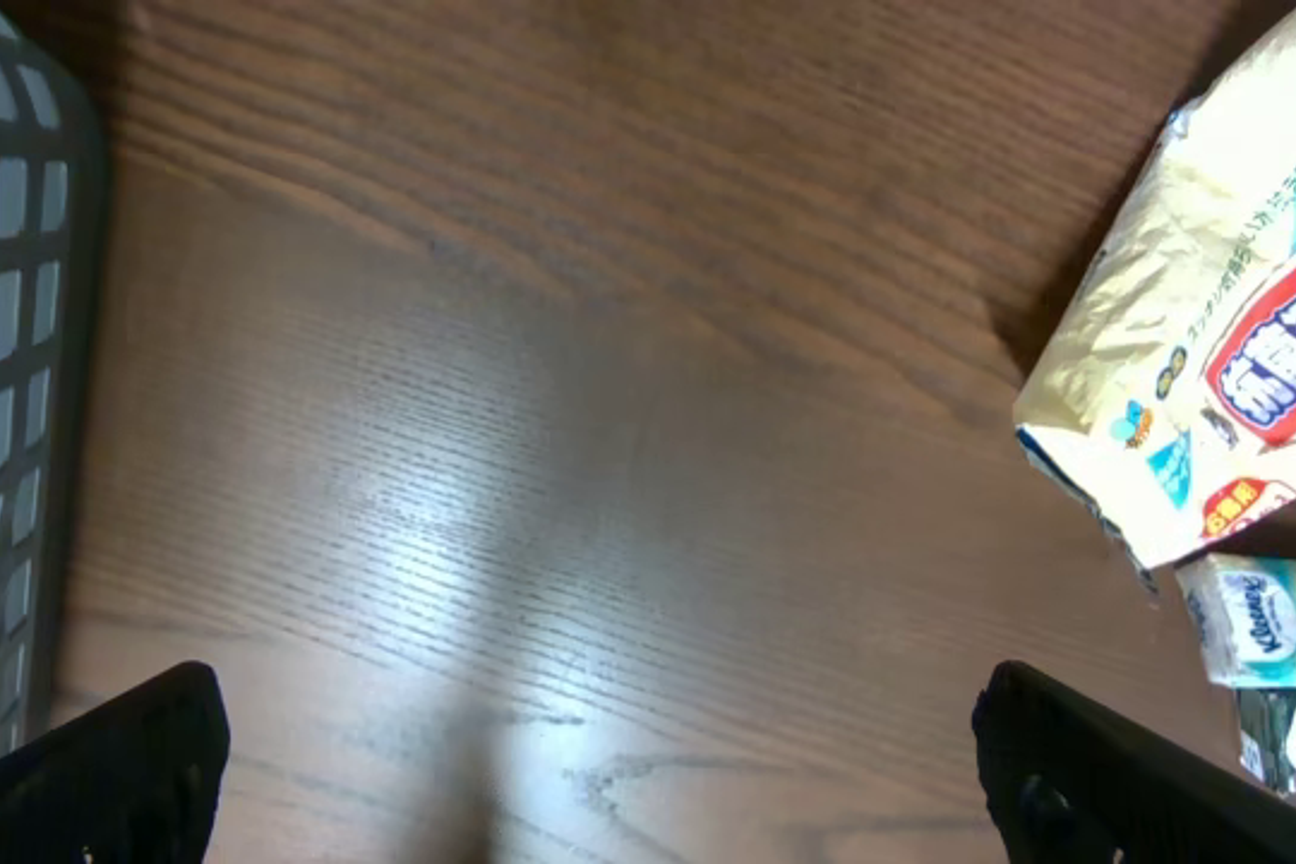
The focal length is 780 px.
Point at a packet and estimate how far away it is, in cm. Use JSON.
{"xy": [1273, 608], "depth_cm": 31.5}
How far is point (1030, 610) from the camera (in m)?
0.35
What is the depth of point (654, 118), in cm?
28.2
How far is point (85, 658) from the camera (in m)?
0.34
